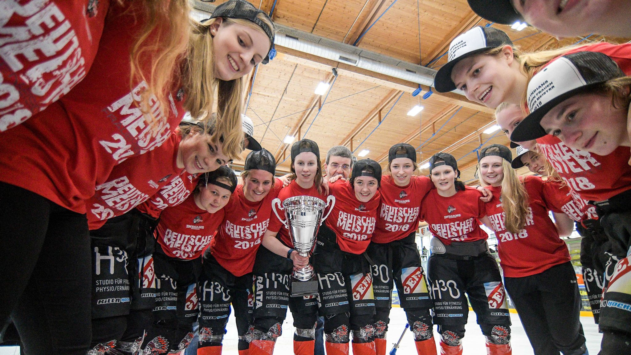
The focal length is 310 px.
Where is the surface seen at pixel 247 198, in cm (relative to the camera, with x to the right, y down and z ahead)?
(-56, 17, 259)

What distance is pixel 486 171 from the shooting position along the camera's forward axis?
2.77 meters

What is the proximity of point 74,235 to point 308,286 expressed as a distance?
5.31 feet

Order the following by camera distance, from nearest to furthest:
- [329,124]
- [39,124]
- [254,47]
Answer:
[39,124] → [254,47] → [329,124]

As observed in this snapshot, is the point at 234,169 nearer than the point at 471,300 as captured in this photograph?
No

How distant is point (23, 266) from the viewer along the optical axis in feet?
2.19

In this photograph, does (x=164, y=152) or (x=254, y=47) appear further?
(x=164, y=152)

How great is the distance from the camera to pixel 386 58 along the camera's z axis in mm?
6152

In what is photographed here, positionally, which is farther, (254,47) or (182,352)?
(182,352)

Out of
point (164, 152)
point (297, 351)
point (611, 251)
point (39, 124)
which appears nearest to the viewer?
point (39, 124)

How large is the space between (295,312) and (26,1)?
2396 mm

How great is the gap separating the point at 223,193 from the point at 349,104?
6.67m

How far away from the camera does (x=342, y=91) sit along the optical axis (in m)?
7.84

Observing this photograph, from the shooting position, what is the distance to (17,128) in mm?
684

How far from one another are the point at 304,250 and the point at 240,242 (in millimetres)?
640

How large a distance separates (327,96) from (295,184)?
18.7 ft

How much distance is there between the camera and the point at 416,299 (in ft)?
8.45

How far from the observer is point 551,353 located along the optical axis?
7.04 feet

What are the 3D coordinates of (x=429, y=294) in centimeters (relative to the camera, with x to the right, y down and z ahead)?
(95, 98, 262)

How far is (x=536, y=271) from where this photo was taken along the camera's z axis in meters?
2.26

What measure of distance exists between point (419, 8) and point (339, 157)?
3751 mm

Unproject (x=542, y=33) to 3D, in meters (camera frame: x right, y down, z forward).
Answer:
(4.24, -2.70, 5.89)

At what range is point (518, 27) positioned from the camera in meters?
4.90
